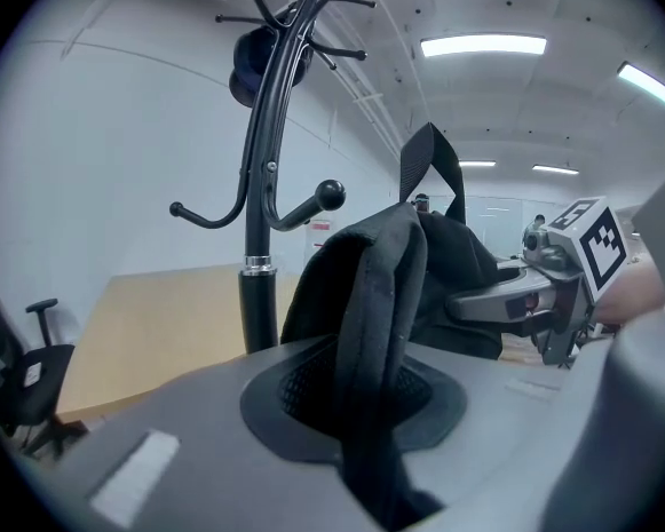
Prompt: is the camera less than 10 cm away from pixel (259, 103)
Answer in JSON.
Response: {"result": false}

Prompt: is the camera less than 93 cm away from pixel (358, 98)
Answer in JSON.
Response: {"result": false}

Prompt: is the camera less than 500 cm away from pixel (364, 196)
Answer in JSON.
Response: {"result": true}

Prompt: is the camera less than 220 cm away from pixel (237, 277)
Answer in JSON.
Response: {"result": true}

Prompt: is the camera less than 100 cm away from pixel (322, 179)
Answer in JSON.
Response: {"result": false}

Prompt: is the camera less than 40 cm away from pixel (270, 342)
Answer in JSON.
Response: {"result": true}

